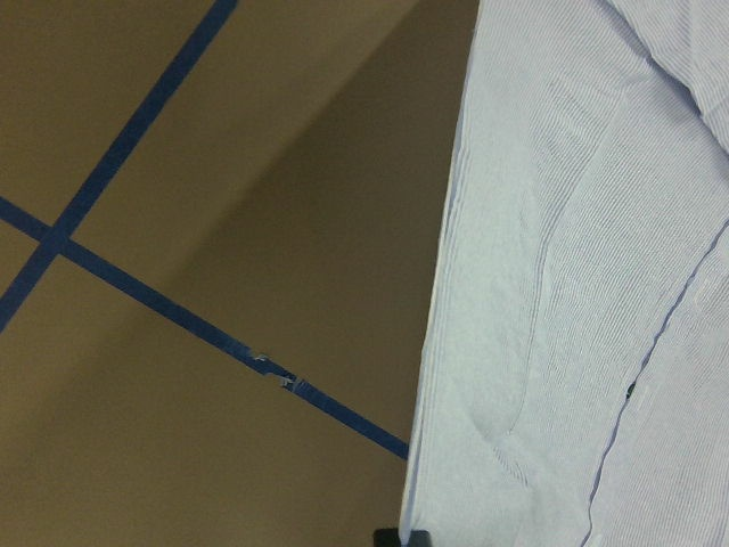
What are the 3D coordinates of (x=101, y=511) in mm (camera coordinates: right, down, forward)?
(-155, 138, 311)

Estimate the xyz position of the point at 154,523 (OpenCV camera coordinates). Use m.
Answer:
(-0.127, 0.149, 0.320)

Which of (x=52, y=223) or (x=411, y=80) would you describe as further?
(x=411, y=80)

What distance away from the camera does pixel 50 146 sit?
275 millimetres

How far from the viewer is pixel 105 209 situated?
0.942ft

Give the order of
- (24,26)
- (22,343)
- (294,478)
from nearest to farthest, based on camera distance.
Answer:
(24,26)
(22,343)
(294,478)

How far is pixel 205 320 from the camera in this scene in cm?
31.0

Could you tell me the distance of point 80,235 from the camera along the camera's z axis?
0.937 ft

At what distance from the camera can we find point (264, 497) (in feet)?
1.109

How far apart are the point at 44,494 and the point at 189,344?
0.117 metres

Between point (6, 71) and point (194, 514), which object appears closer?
point (6, 71)

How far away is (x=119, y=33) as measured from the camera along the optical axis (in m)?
0.275

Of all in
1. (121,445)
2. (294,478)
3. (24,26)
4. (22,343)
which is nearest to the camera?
(24,26)

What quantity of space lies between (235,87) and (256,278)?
0.109m

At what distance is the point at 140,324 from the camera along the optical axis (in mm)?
300

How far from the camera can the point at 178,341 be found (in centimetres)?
30.8

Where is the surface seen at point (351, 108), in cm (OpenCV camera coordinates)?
(-0.8, -9.9, 31.4)

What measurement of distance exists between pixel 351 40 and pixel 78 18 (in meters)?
0.144

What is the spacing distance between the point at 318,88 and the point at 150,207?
0.117 m

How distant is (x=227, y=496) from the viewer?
331mm

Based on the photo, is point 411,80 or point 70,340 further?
point 411,80

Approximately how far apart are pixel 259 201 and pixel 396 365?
0.137 metres

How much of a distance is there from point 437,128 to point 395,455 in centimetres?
21.6
